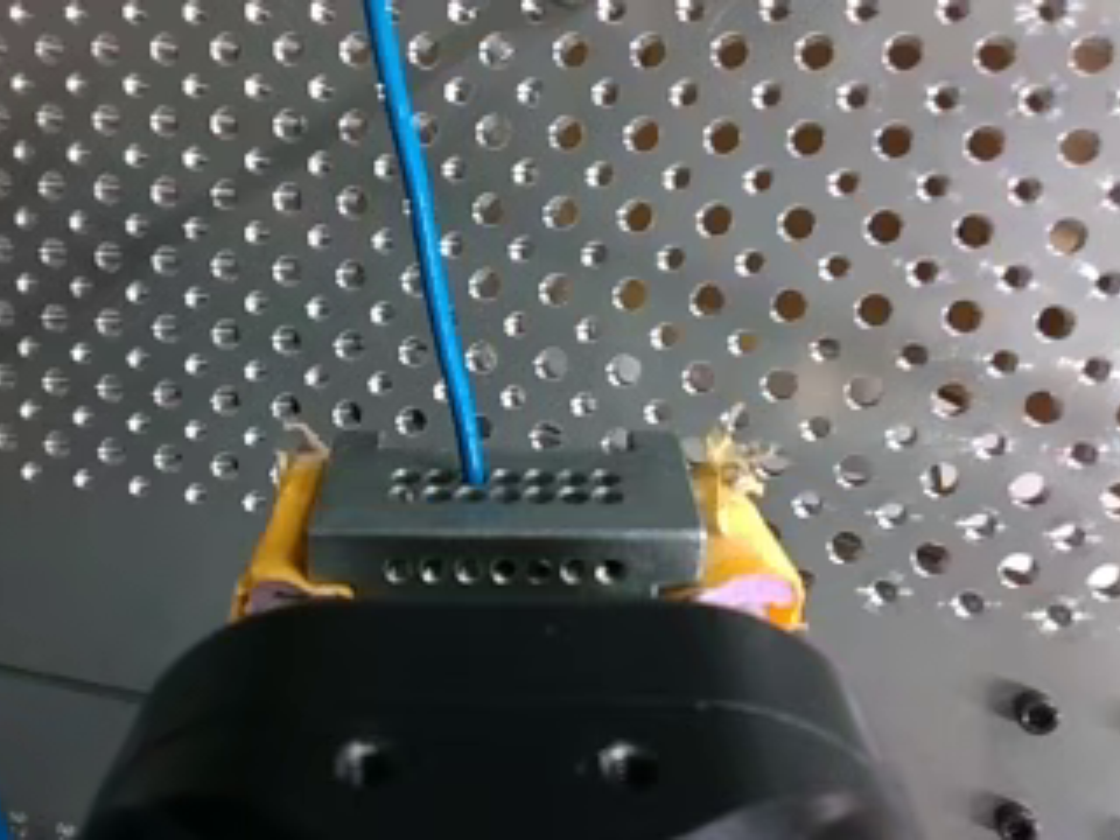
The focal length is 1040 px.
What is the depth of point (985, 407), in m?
0.253
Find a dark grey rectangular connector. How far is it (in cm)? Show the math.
Pixel: (579, 523)
Edges: (313, 516), (698, 516)
Apparent size = 698 - 313 = 385 px
Real size: about 4.3 cm
Distance = focal length * real size / apparent size = 1040 * 4.3 / 385 = 11.6 cm
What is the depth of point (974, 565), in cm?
25.9
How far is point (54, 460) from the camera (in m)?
0.336
